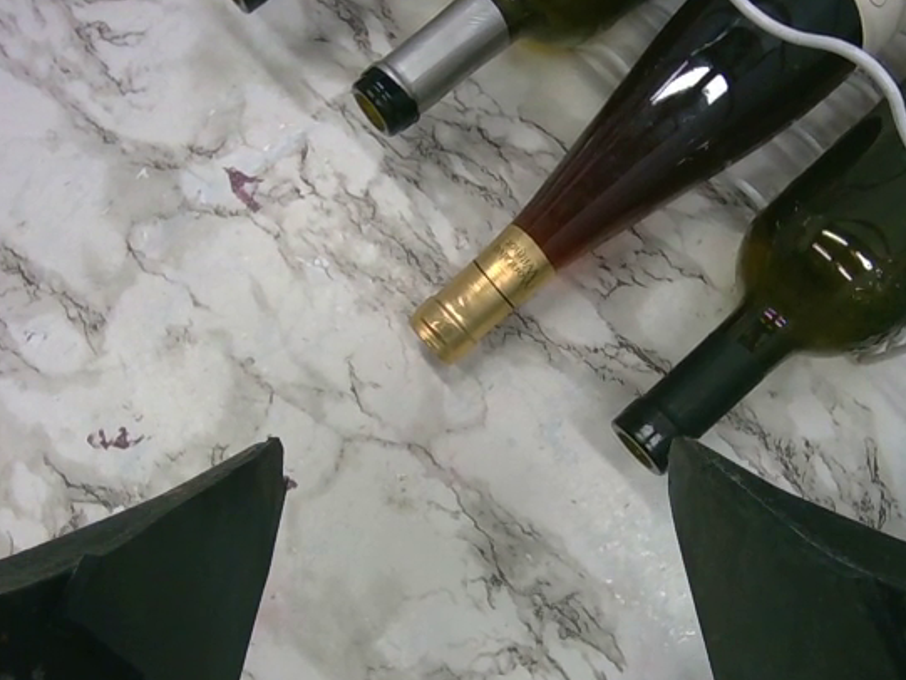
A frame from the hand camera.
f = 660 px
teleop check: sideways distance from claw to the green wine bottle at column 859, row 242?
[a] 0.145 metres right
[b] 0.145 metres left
a
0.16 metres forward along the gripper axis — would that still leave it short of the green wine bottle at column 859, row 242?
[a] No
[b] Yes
a
